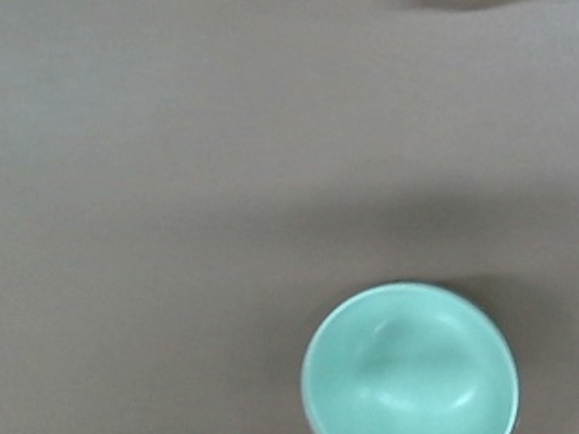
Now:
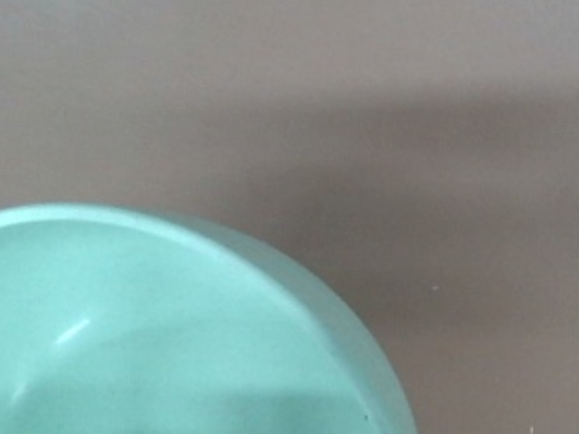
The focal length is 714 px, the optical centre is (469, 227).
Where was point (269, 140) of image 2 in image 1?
[303, 198]
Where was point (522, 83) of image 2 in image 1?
[497, 147]
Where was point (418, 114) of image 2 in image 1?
[418, 174]
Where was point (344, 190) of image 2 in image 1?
[362, 235]
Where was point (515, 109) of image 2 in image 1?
[492, 166]
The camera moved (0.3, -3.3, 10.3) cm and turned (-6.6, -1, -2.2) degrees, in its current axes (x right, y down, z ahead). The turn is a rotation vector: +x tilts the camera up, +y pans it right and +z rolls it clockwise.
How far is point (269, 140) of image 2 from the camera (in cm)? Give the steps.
Match in image 1: (303, 198)
Lens distortion: small
With the camera's turn undone = (303, 198) rotated by (6.6, 1, 2.2) degrees = (317, 109)
Disparity in x = 317 - 269 = 48 px
Pixels from centre = 317 - 469 = -152 px
Depth = (focal length × move right - pixels from centre × move ahead) / disparity = (714 × 0.3 - (-152) × 10.3) / 48 = (214.2 - (-1565.6)) / 48 = 1779.8 / 48 = 37.1 cm
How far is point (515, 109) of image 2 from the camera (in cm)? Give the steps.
Match in image 1: (492, 166)
Lens distortion: small
With the camera's turn undone = (492, 166) rotated by (6.6, 1, 2.2) degrees = (509, 83)
Disparity in y = 83 - 109 = -26 px
Pixels from centre = 83 - 227 = -144 px
Depth = (focal length × move down - pixels from centre × move ahead) / disparity = (714 × (-3.3) - (-144) × 10.3) / (-26) = (-2356.2 - (-1483.2)) / (-26) = -873 / (-26) = 33.6 cm
